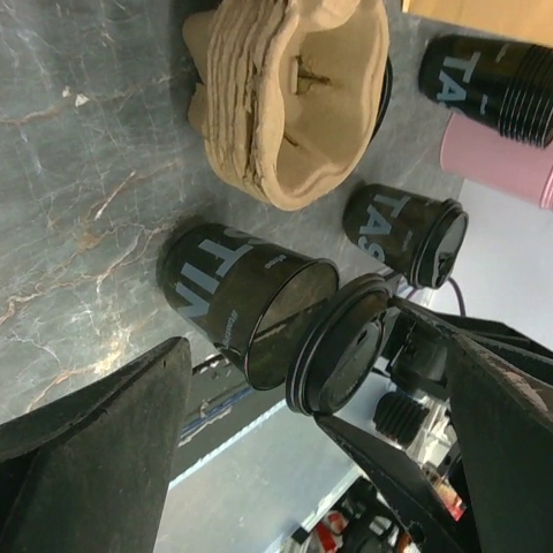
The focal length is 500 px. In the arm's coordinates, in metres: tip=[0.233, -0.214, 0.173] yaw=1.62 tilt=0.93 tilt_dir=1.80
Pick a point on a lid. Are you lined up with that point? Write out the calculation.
Lid: pixel (340, 350)
Going straight down, the gripper lands at: (25, 171)
Gap right in the picture ~ 0.060 m
Gap up in the picture ~ -0.087 m
Picture right, in the arm's axes = (cos(yaw), sin(yaw)) = (cos(1.62), sin(1.62)) = (-0.049, 0.999)
Picture up, in the arm's axes = (-sin(yaw), cos(yaw)) = (-0.999, -0.049)
Move = gap right * picture right + gap up * picture up = 0.060 * (-0.049, 0.999) + (-0.087) * (-0.999, -0.049) = (0.084, 0.064) m
Target = tip + move = (0.233, -0.214) + (0.084, 0.064) = (0.317, -0.150) m
Length of the move = sqrt(0.084**2 + 0.064**2) = 0.106 m
Lined up (within 0.02 m)? 0.106 >= 0.02, so no
